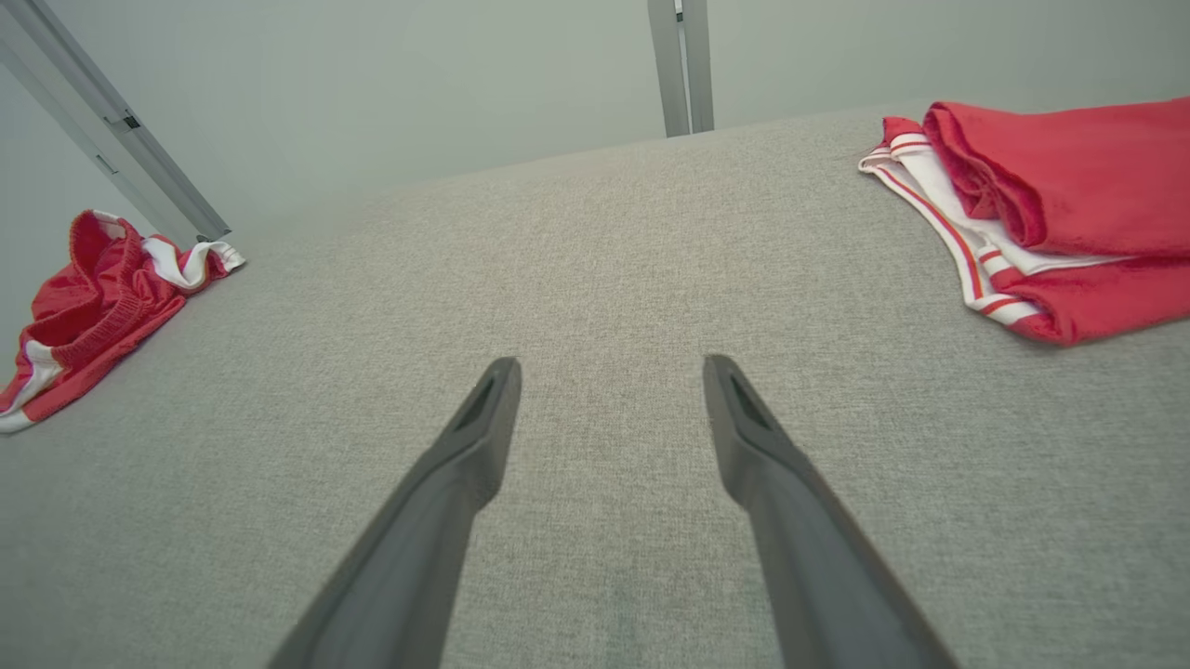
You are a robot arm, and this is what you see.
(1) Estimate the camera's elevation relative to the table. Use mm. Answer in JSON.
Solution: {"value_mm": 182}
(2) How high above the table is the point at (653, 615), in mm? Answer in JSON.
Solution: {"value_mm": 0}
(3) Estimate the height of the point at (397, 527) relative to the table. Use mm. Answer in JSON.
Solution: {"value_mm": 123}
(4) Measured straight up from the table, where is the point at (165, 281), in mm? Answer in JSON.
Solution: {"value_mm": 15}
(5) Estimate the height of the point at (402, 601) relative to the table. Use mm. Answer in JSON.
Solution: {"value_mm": 124}
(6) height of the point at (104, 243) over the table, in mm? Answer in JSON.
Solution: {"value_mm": 45}
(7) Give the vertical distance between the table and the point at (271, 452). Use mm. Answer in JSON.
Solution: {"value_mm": 0}
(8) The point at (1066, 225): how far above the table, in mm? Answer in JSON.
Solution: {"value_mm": 26}
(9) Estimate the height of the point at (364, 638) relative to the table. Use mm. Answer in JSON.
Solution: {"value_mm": 127}
